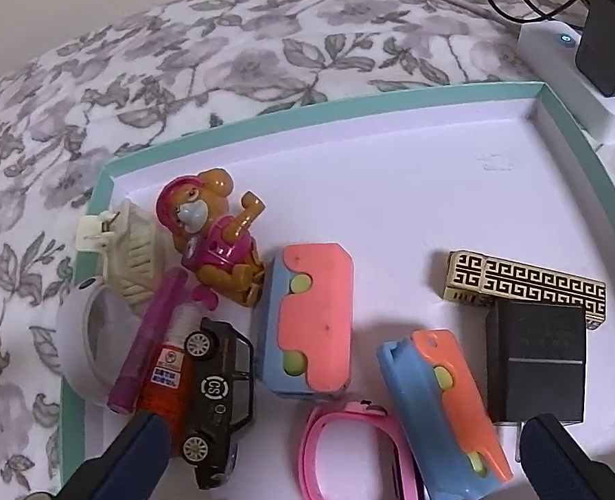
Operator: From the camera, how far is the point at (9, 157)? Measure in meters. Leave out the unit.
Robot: 0.348
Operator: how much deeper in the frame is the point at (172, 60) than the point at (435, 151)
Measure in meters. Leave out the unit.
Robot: 0.118
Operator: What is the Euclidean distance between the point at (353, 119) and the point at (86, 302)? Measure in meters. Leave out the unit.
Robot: 0.178
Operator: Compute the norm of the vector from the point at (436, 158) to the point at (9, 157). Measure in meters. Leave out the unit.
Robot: 0.399
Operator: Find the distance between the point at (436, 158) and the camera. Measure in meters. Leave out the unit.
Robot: 0.236
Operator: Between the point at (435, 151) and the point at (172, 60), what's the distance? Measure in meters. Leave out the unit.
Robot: 0.264
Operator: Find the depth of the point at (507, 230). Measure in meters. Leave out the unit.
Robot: 0.205
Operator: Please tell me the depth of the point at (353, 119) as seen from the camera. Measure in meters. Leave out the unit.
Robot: 0.244
